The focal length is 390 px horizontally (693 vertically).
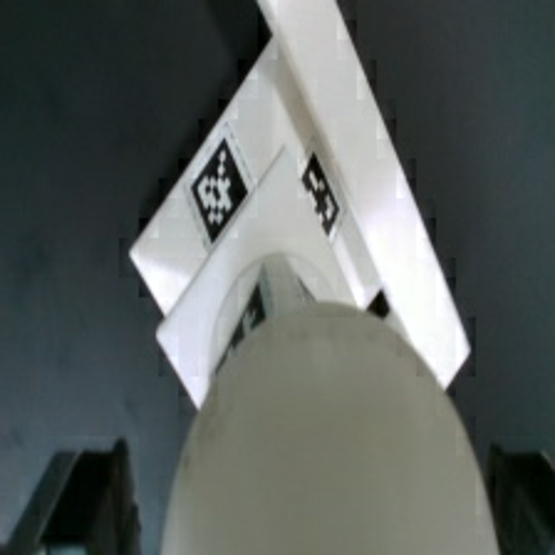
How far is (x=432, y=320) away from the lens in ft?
0.593

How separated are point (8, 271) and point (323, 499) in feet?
0.593

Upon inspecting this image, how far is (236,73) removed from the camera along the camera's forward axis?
0.594 ft

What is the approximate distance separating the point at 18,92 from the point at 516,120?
0.237 metres

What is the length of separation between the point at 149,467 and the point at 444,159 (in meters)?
0.177

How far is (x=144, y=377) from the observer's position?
198 mm

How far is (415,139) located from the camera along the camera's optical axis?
196mm

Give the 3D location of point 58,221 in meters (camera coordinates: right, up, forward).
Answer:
(-0.103, 0.013, 0.182)

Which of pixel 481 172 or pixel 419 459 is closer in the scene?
pixel 419 459

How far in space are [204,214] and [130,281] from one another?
4.5cm

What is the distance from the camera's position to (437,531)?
6.2cm

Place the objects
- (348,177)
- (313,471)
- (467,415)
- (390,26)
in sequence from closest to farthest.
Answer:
(313,471) < (348,177) < (390,26) < (467,415)

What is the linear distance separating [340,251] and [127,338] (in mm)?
107

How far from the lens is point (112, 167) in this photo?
0.593ft

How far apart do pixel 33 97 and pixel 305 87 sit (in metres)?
0.120

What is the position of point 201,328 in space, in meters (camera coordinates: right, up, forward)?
(-0.027, -0.011, 0.134)

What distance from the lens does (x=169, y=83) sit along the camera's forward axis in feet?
0.584

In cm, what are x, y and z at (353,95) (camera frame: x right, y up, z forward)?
(2.9, 4.1, 15.9)

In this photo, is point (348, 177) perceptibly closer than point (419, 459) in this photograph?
No

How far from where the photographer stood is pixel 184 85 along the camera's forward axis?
0.587ft

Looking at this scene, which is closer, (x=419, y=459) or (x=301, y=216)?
(x=419, y=459)

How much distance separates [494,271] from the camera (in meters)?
0.213

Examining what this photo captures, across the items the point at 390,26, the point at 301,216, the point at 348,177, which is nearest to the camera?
the point at 301,216
